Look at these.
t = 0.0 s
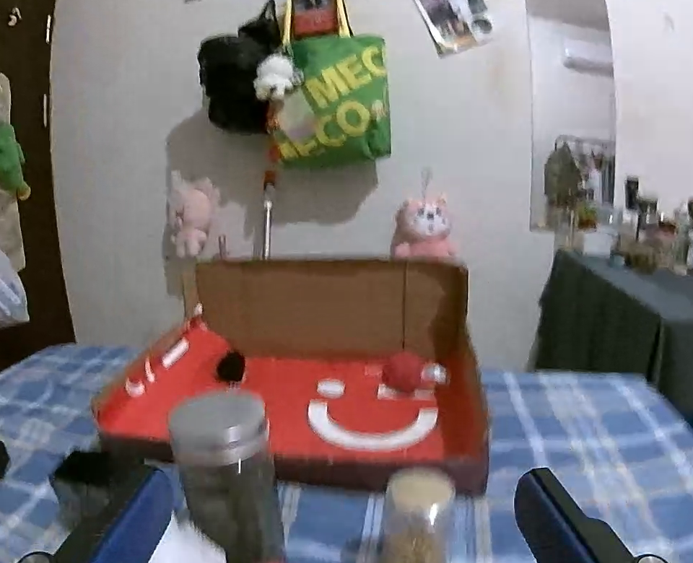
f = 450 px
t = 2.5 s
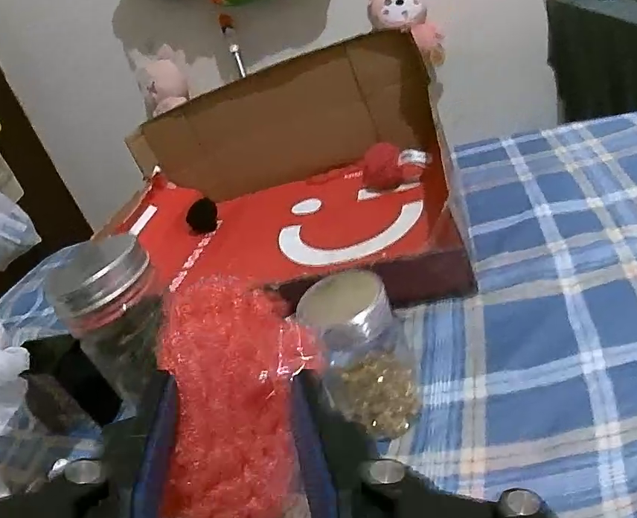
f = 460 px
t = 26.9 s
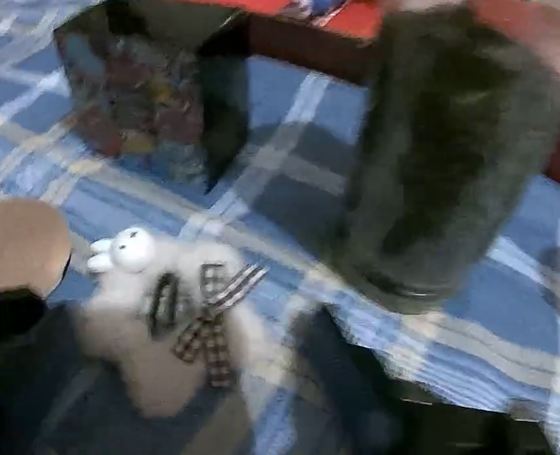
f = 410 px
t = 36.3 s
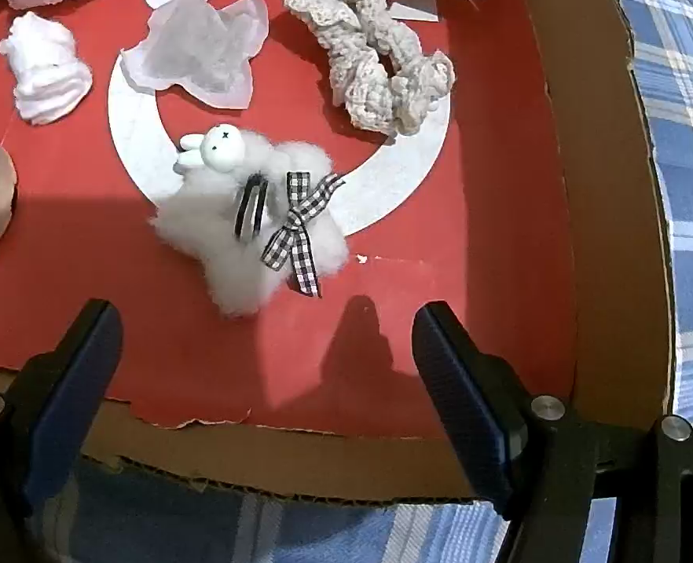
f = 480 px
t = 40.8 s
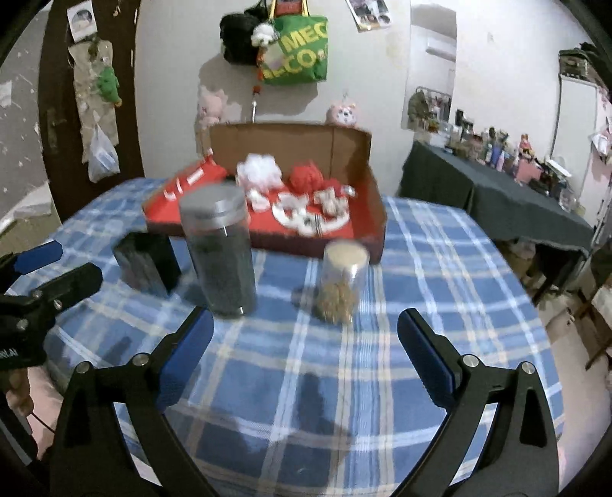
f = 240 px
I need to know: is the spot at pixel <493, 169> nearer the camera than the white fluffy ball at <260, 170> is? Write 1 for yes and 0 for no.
0
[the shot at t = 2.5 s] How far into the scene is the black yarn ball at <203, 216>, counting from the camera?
About 504 millimeters
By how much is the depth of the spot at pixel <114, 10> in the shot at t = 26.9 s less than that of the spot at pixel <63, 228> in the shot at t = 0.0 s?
1411 millimeters
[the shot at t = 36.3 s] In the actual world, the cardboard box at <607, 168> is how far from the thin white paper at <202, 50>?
About 146 millimeters
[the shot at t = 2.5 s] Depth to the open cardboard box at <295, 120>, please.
About 504 millimeters
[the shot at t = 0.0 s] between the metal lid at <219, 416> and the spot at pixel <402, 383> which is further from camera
The spot at pixel <402, 383>
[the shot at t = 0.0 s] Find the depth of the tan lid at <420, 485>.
About 233 millimeters
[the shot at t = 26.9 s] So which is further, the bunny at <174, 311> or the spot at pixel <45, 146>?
The spot at pixel <45, 146>
